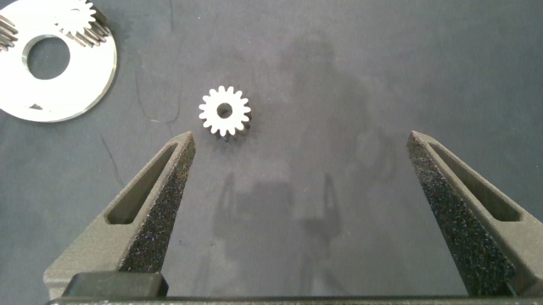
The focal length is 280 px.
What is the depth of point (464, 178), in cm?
9.6
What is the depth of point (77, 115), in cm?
29.0
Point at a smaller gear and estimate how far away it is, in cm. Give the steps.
Position in the image: (225, 115)
Edges: (215, 89), (235, 135)
Size in the image = √((235 − 215)² + (135 − 89)²) = 50 px
Actual size ≈ 5.0 cm
Depth = focal length × actual size / size in the image = 280 × 5.0 / 50 = 28.0 cm
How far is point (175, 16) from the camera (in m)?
0.309
